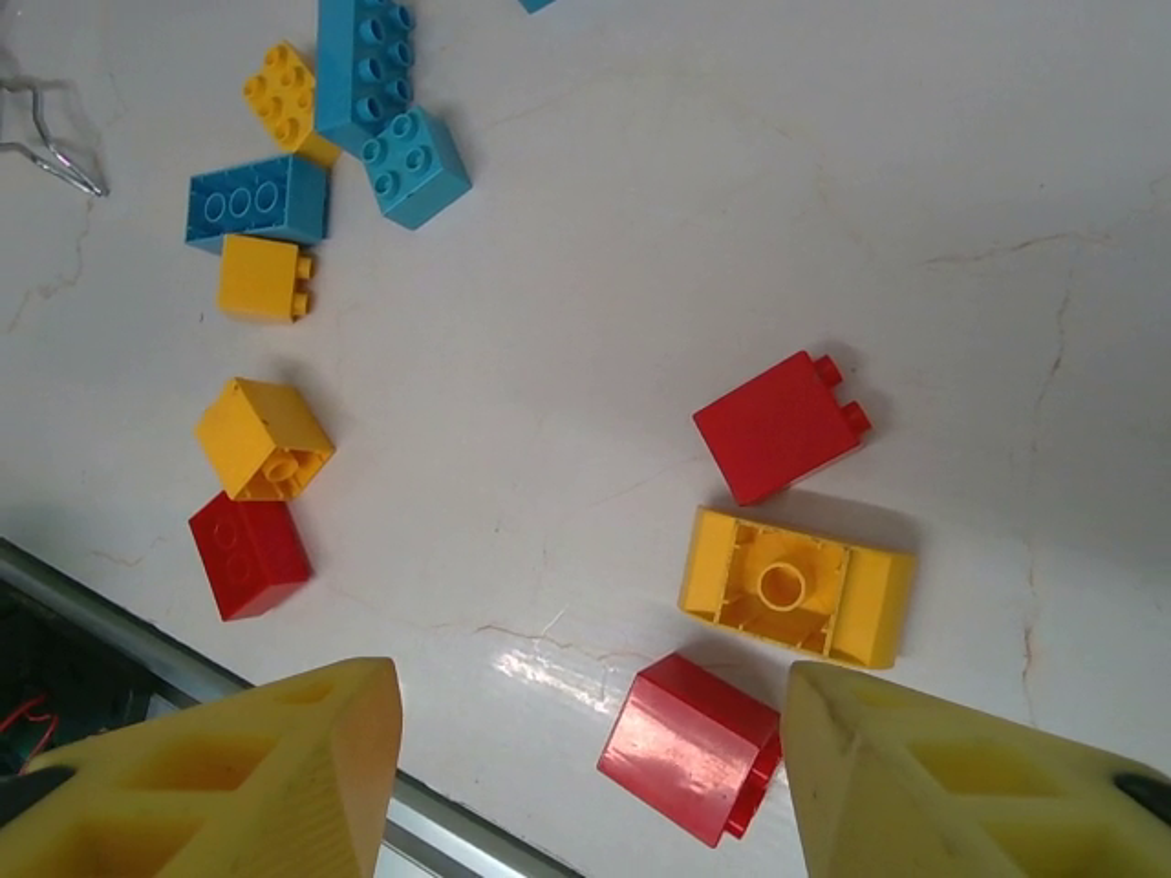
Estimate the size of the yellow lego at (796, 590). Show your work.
True size ≈ 5.9 cm
Endpoints: (687, 566), (903, 615)
Apparent size = √((903 - 687)² + (615 - 566)²) = 221 px
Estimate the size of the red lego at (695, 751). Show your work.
True size ≈ 4.6 cm
Endpoints: (622, 708), (764, 791)
Apparent size = √((764 - 622)² + (791 - 708)²) = 164 px
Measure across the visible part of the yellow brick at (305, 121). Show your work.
True size ≈ 5.0 cm
Endpoints: (264, 67), (334, 160)
Apparent size = √((334 - 264)² + (160 - 67)²) = 116 px
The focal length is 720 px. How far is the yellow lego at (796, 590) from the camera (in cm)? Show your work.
Distance = focal length · true size / apparent size = 720 · 5.9 / 221 = 19.2 cm
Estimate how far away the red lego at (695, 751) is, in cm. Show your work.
Distance = focal length · true size / apparent size = 720 · 4.6 / 164 = 20.2 cm
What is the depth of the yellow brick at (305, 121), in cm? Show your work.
Distance = focal length · true size / apparent size = 720 · 5.0 / 116 = 31.0 cm
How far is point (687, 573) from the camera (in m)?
0.214
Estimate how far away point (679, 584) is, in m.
0.231
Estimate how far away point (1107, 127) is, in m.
0.190
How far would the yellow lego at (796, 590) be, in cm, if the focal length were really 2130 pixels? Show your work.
Distance = focal length · true size / apparent size = 2130 · 5.9 / 221 = 56.9 cm
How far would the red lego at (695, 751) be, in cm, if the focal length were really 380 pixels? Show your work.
Distance = focal length · true size / apparent size = 380 · 4.6 / 164 = 10.7 cm
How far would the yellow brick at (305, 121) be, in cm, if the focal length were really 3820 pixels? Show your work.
Distance = focal length · true size / apparent size = 3820 · 5.0 / 116 = 164.7 cm
